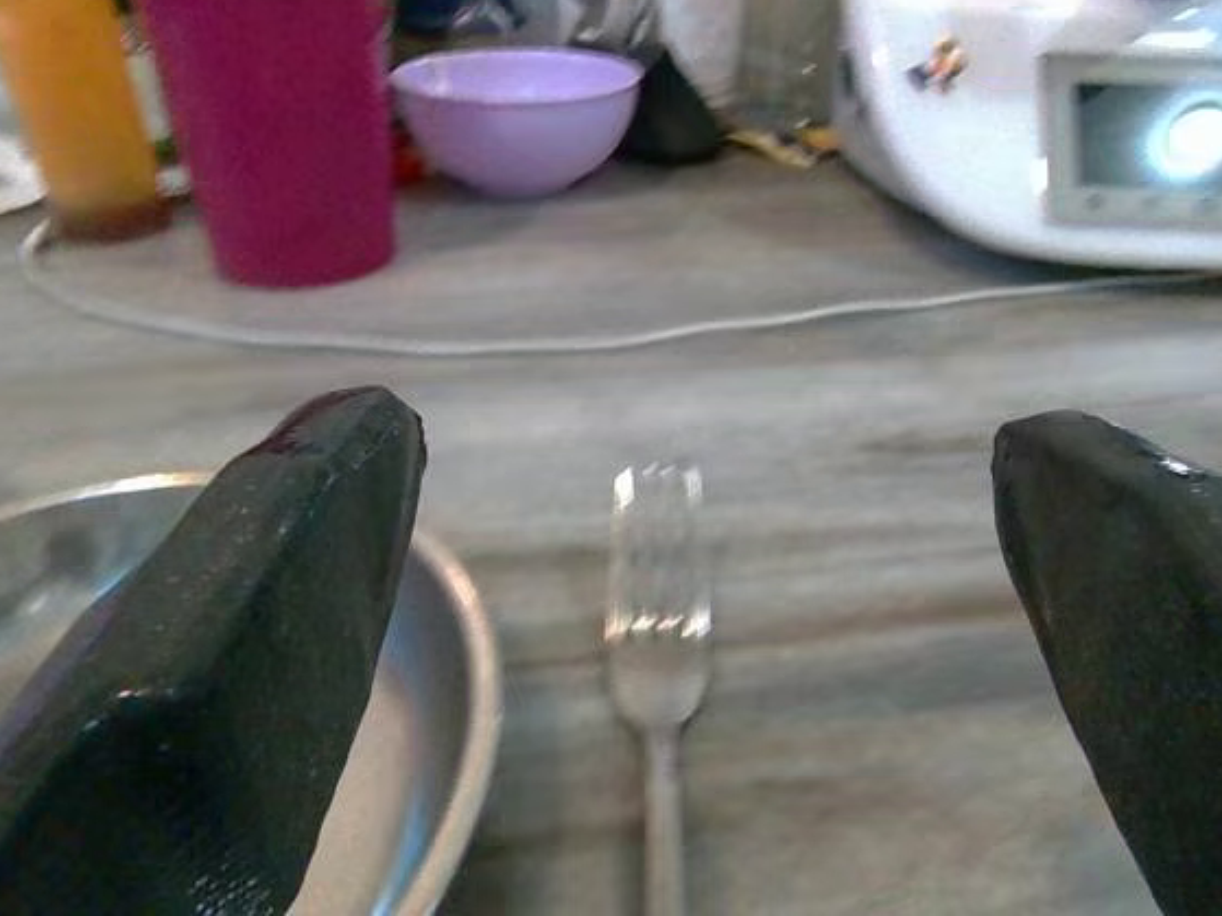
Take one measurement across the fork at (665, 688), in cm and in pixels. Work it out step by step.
True size ≈ 2.2 cm
Edges: (611, 688), (707, 688)
Size in pixels = 707 − 611 = 96 px
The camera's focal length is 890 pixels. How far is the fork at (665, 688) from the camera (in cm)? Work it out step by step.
Depth = focal length × true size ÷ size in pixels = 890 × 2.2 ÷ 96 = 20.4 cm
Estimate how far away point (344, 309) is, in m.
0.384
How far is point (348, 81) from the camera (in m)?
0.374
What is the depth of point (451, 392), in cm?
32.3
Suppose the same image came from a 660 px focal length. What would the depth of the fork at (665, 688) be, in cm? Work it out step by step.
Depth = focal length × true size ÷ size in pixels = 660 × 2.2 ÷ 96 = 15.1 cm
